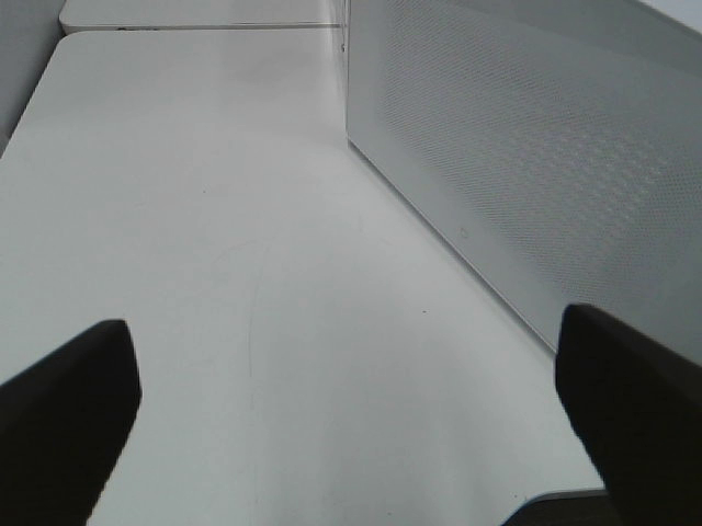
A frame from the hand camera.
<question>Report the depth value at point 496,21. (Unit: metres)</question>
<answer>0.323</answer>
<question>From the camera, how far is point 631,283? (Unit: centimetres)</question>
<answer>31.2</answer>
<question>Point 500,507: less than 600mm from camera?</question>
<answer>yep</answer>
